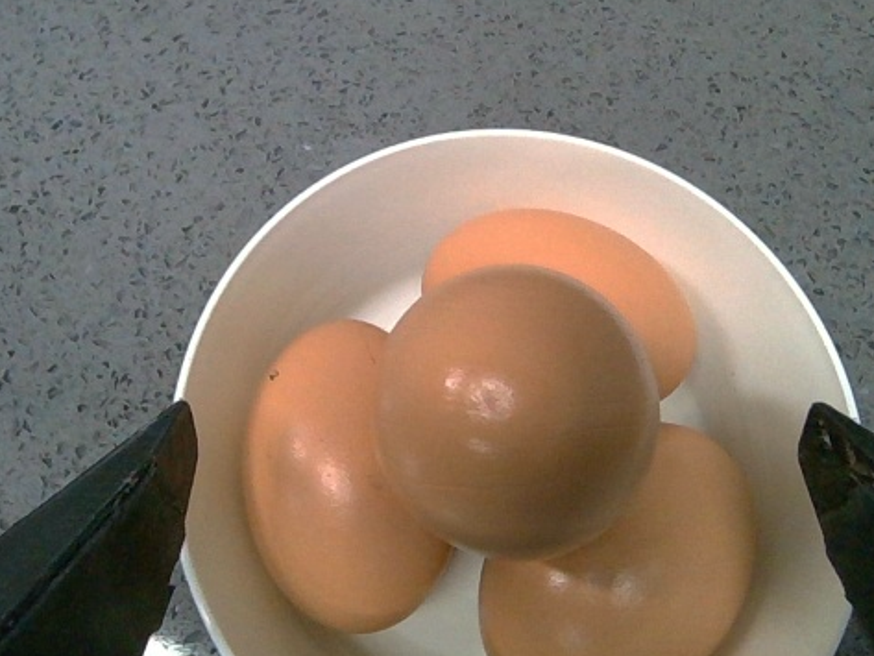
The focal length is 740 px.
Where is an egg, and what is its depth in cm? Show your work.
Pixel: (344, 549)
Edge pixels: (291, 343), (378, 630)
Span in pixels = √((378 − 291)² + (630 − 343)²) = 300 px
True span ≈ 5.4 cm
Depth = focal length × true span / span in pixels = 740 × 5.4 / 300 = 13.3 cm
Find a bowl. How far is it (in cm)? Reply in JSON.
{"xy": [344, 250], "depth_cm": 15.7}
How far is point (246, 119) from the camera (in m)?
0.213
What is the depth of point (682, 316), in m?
0.149
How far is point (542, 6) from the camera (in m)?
0.233
